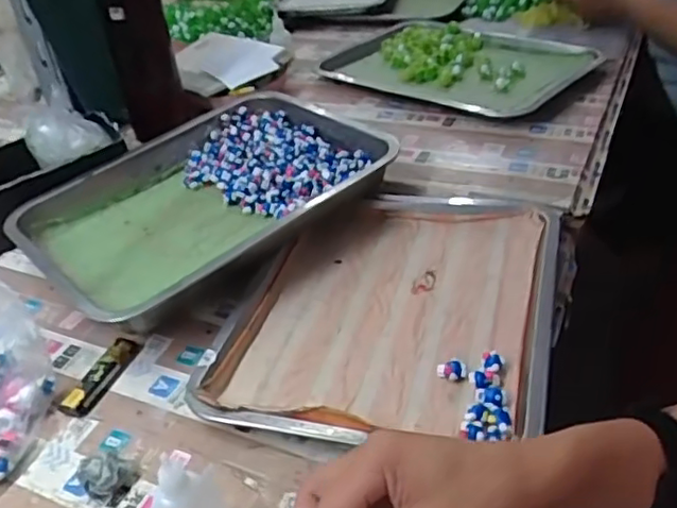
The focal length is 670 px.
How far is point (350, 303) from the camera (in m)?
0.565
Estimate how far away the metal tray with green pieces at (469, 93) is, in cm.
91.6
